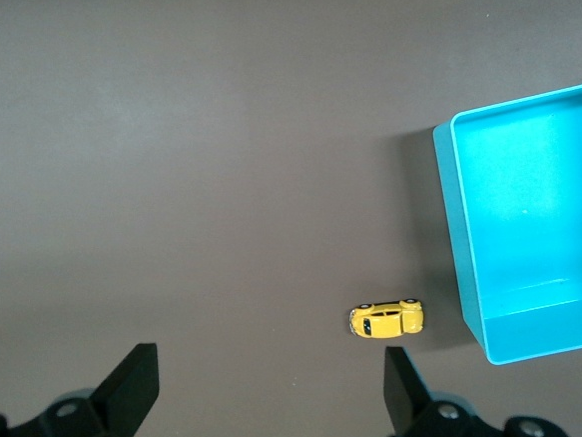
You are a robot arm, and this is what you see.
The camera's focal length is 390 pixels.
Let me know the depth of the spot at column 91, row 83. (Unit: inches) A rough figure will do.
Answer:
22
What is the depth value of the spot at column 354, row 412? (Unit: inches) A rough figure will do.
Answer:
24
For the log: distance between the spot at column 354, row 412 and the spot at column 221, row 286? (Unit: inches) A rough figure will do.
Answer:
12
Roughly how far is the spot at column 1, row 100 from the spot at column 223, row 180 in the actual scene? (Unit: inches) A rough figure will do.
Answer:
13
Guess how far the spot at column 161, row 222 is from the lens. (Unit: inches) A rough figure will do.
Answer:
23
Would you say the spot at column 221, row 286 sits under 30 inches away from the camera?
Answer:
Yes.
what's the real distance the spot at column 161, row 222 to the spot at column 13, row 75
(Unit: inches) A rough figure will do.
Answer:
12
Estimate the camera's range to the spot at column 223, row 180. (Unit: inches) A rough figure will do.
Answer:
22
